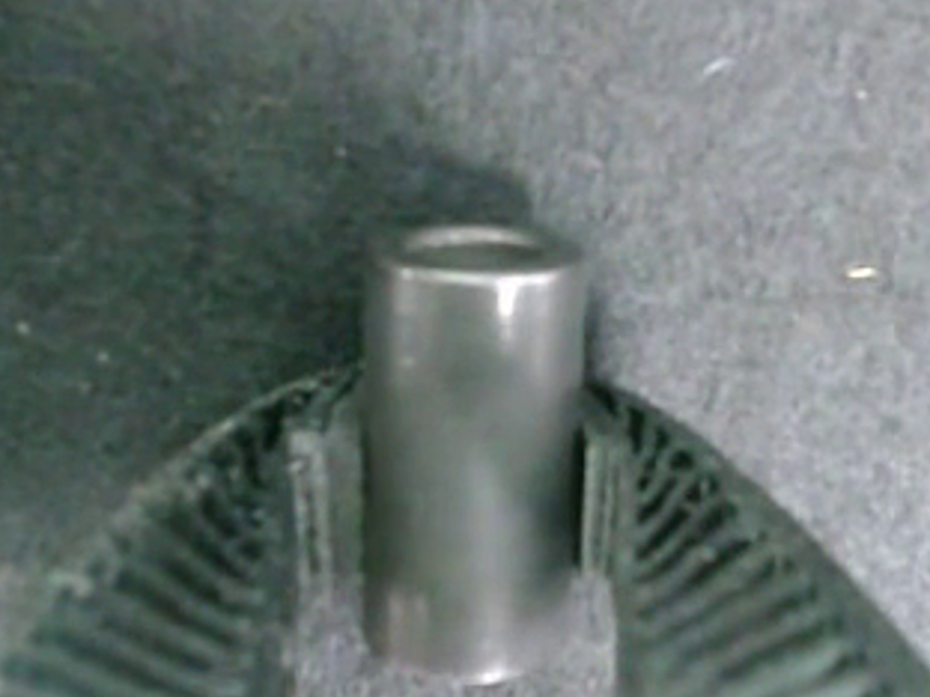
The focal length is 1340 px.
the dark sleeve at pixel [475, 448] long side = 4 cm
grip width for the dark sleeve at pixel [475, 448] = 2 cm
